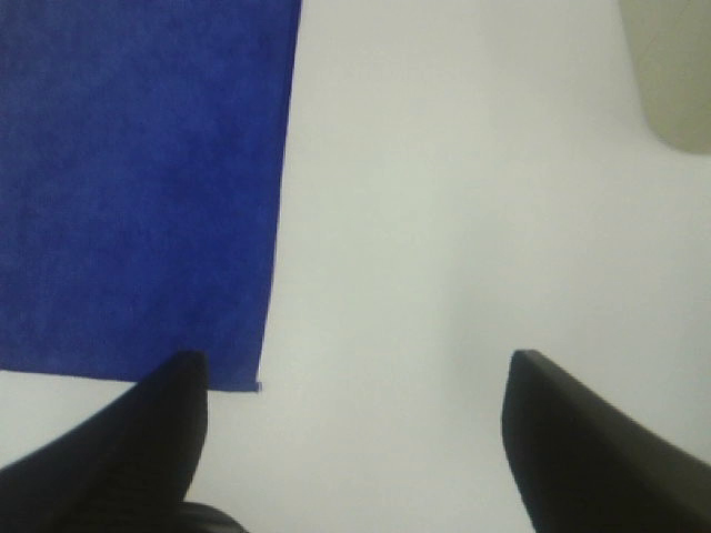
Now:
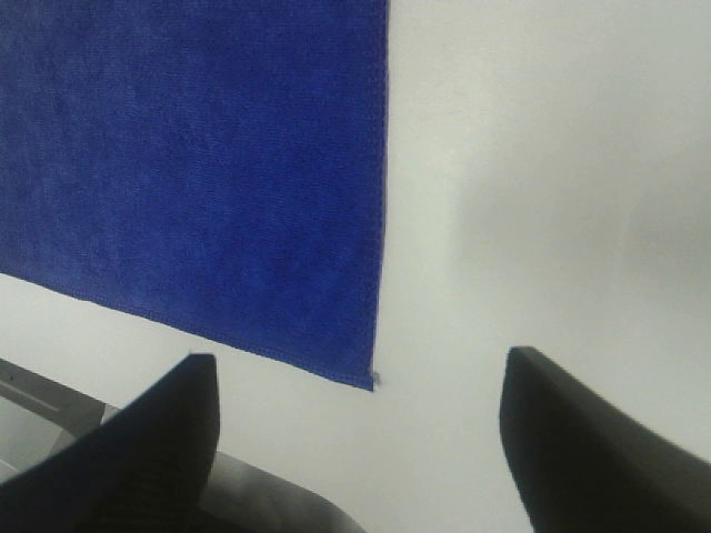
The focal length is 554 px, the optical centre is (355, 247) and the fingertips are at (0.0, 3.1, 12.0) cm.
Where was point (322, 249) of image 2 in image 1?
[228, 299]
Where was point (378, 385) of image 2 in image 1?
[262, 390]
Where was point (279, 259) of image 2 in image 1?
[194, 309]
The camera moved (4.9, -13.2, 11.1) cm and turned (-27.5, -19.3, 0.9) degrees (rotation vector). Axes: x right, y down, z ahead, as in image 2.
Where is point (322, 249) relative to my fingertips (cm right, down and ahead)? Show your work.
In image 1: (228, 299)
Lens distortion: small
Without the rotation = (228, 299) rotated by (27.5, 19.3, -0.9) degrees = (417, 21)
Shift in y = 21 - 249 = -228 px
Pixels from centre = 21 - 247 = -226 px
Depth = (focal length * move down - pixels from centre * move ahead) / shift = (554 * (-13.2) - (-226) * 11.1) / (-228) = (-7312.8 - (-2508.6)) / (-228) = -4804.2 / (-228) = 21.1 cm
Right of the camera = (x - centre x) * depth / focal length = (322 - 355) * 21.1 / 554 = -1.3 cm
Down from the camera = (y - centre y) * depth / focal length = (249 - 247) * 21.1 / 554 = 0.1 cm
From the fingertips = (right, down, depth) - fingertips = (-1.3, 0.1, 21.1) - (0.0, 3.1, 12.0) = (-1.3, -3.0, 9.1) cm
Between the fingers? no
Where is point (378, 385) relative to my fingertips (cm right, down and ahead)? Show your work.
In image 1: (262, 390)
Lens distortion: small
Without the rotation = (262, 390) rotated by (27.5, 19.3, -0.9) degrees = (454, 116)
Shift in y = 116 - 385 = -269 px
Pixels from centre = 116 - 247 = -131 px
Depth = (focal length * move down - pixels from centre * move ahead) / shift = (554 * (-13.2) - (-131) * 11.1) / (-269) = (-7312.8 - (-1454.1)) / (-269) = -5858.7 / (-269) = 21.8 cm
Right of the camera = (x - centre x) * depth / focal length = (378 - 355) * 21.8 / 554 = 0.9 cm
Down from the camera = (y - centre y) * depth / focal length = (385 - 247) * 21.8 / 554 = 5.4 cm
From the fingertips = (right, down, depth) - fingertips = (0.9, 5.4, 21.8) - (0.0, 3.1, 12.0) = (0.9, 2.3, 9.8) cm
Between the fingers? no
